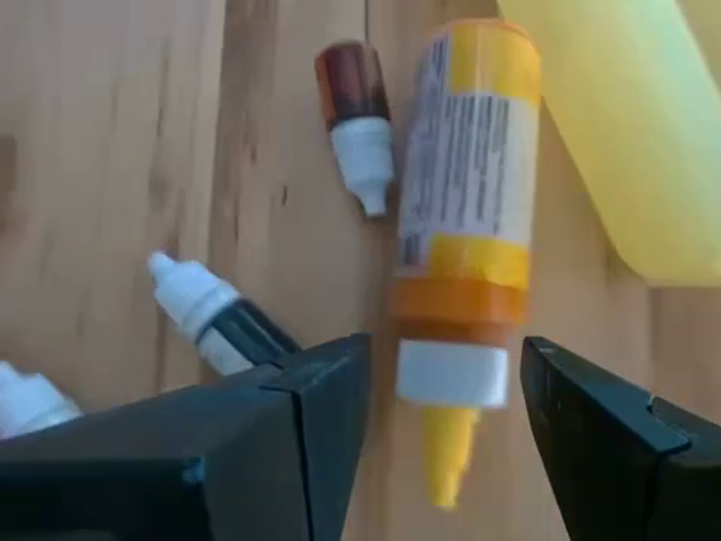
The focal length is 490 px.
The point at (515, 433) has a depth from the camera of 0.135 m.
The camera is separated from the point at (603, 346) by 0.138 m.
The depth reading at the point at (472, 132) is 0.112 m.
